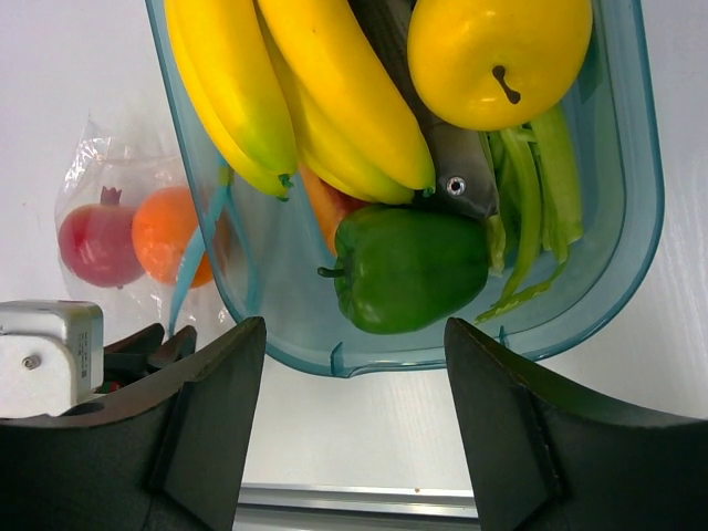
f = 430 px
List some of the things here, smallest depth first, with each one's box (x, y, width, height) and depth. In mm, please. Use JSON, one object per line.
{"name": "yellow banana", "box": [258, 0, 177, 189], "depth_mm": 184}
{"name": "yellow apple", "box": [407, 0, 186, 131], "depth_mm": 185}
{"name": "yellow banana", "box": [165, 0, 133, 176], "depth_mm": 185}
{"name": "yellow banana", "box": [262, 24, 152, 181], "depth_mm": 227}
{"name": "green bell pepper", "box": [317, 205, 172, 129], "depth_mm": 231}
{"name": "yellow banana", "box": [166, 0, 122, 198], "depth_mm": 235}
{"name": "orange carrot", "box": [299, 164, 69, 92], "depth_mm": 303}
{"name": "blue plastic bin", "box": [146, 0, 518, 377], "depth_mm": 307}
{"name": "orange fruit", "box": [132, 186, 82, 102], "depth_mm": 331}
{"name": "red pomegranate", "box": [58, 187, 86, 101], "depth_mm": 349}
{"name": "clear plastic bag", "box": [55, 119, 178, 220], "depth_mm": 431}

